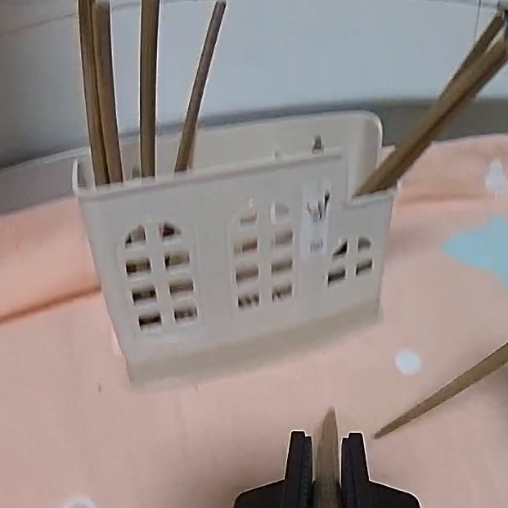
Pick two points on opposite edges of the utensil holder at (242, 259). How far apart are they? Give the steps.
Real span ~ 15.7 cm
Edge pixels: (221, 127), (267, 360)
Apparent span = sqrt((267 - 221)**2 + (360 - 127)**2) = 237 px
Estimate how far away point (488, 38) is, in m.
0.229
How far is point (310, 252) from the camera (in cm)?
30.6
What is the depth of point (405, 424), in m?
0.303
